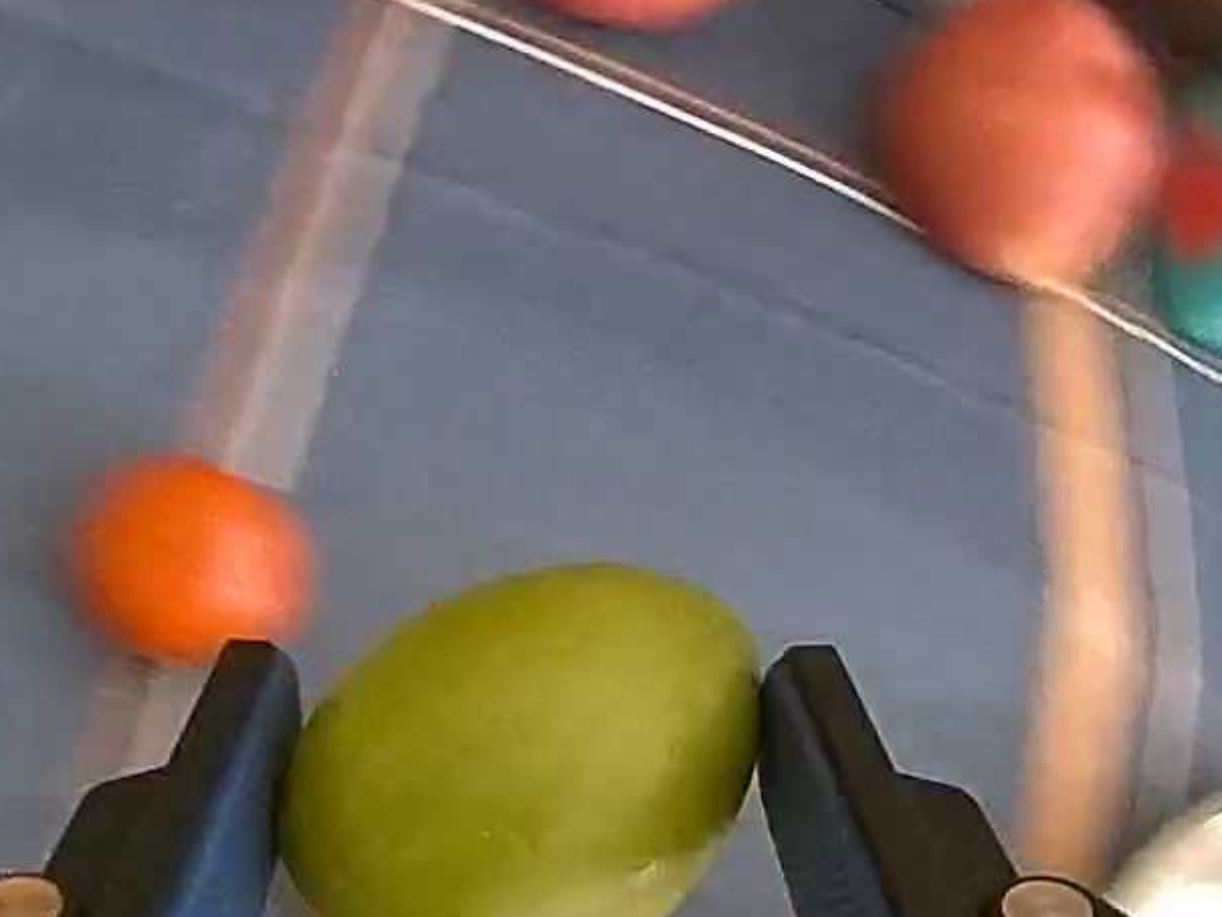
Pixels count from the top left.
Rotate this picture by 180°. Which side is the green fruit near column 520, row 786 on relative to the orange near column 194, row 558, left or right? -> Left.
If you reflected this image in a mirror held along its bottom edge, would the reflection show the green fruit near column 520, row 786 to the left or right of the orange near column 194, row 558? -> Right.
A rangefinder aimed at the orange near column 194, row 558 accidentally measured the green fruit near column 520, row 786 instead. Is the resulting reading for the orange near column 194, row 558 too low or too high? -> Too low.
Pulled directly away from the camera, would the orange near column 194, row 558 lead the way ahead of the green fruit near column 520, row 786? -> Yes.
